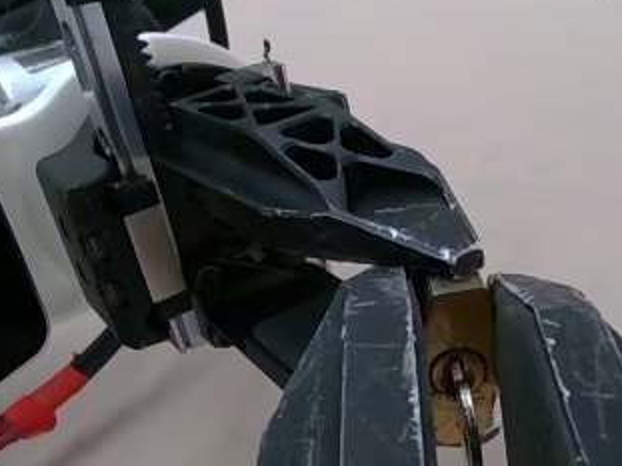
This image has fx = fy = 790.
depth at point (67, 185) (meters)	0.156
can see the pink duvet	No.
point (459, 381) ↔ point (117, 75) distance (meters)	0.089
